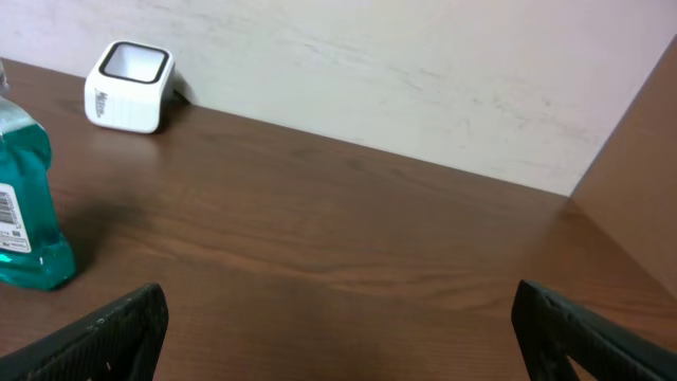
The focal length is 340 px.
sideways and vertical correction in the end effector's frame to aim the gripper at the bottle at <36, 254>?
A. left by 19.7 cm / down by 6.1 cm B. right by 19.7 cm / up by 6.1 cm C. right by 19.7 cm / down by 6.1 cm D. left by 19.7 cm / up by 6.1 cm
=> A. left by 19.7 cm / down by 6.1 cm
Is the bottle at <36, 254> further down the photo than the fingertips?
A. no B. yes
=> A. no
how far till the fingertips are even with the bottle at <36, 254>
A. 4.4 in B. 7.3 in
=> A. 4.4 in
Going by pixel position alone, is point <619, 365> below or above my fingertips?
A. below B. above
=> A. below
